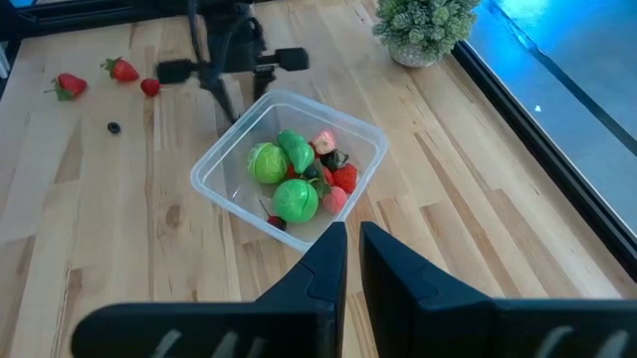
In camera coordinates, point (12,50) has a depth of twenty-three inches.
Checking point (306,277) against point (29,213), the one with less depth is point (306,277).
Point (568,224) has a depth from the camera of sixteen inches.
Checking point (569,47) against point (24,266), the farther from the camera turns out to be point (569,47).
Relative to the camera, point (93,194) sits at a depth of sixteen inches.
